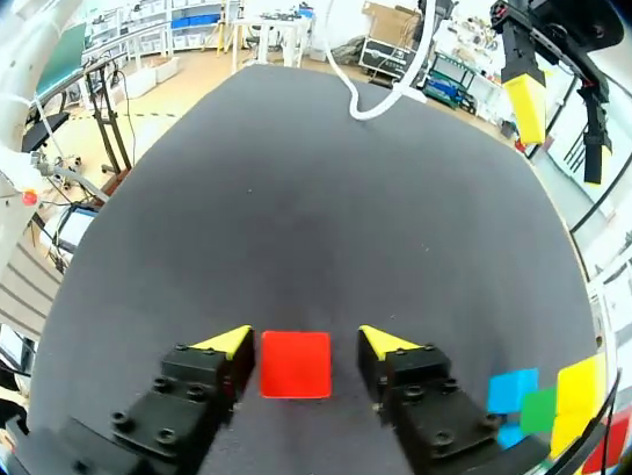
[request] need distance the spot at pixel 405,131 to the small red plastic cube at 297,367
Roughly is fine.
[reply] Approximately 31 cm
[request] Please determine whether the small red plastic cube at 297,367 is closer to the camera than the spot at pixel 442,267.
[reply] Yes
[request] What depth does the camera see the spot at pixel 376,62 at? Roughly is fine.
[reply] Approximately 274 cm
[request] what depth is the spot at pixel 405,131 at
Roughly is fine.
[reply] Approximately 30 cm
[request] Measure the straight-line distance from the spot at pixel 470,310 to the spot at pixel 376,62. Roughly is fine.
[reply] Approximately 369 cm
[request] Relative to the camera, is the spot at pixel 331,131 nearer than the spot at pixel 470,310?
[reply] No
